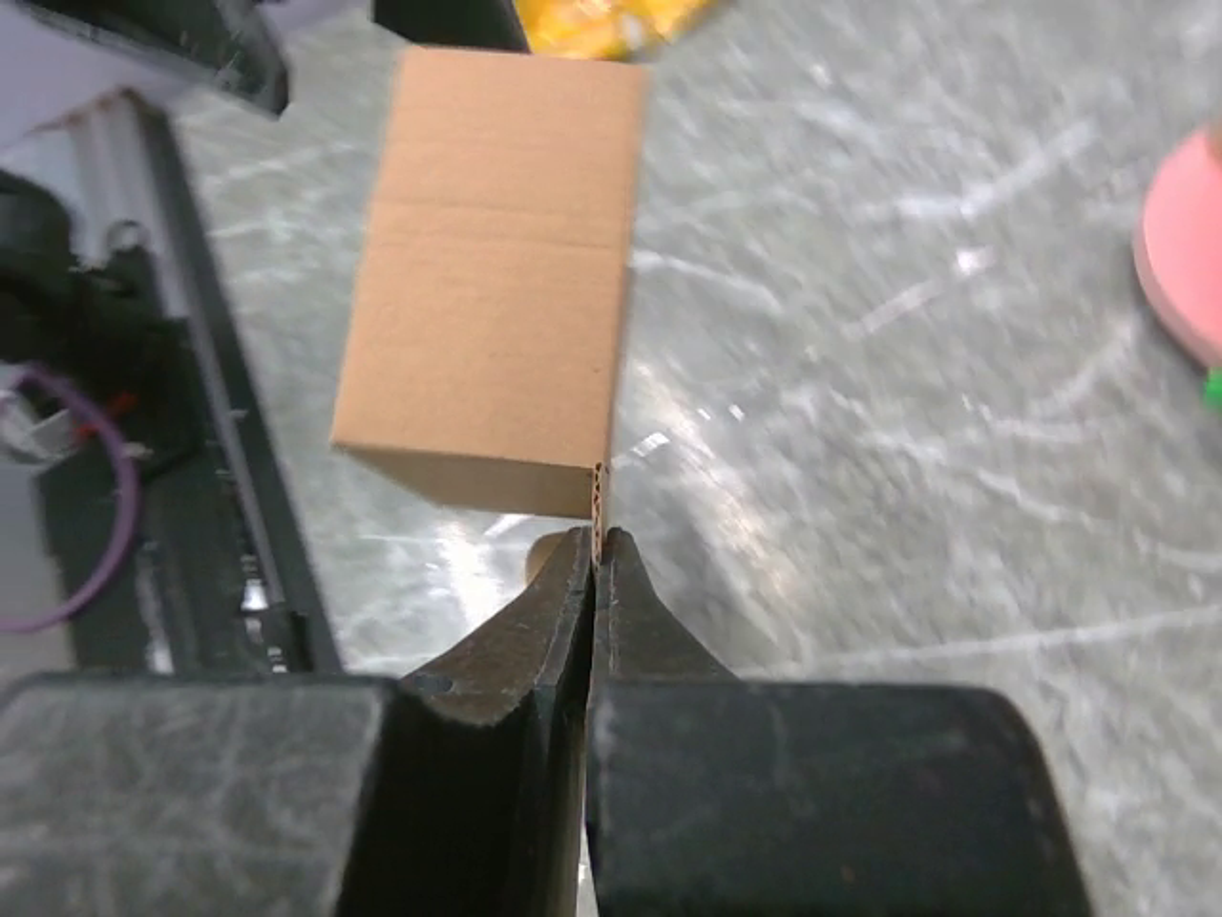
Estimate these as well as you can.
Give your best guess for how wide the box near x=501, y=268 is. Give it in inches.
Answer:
approx. 2.4 in
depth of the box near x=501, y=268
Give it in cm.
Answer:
approx. 17.0 cm
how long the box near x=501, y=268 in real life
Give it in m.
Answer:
approx. 0.114 m
